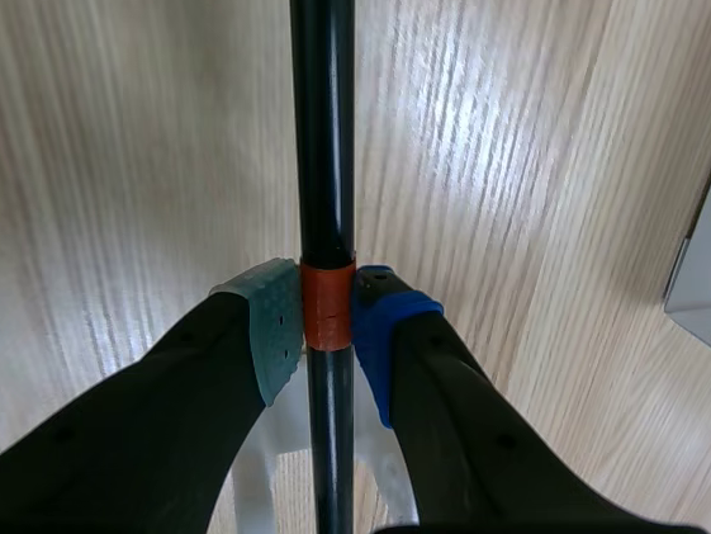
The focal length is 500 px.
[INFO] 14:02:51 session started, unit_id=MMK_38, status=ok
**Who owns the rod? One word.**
Unknown

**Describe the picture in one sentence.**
Two black gripper fingers with teal and blue tips hold a glossy black rod at its orange-red band, above a light wood-grain surface.

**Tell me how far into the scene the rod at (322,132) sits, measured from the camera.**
I'd say 0.091 metres.

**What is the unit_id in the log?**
It's MMK_38

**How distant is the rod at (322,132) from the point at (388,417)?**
It comes to 0.057 metres.

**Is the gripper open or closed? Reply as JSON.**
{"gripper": "closed"}

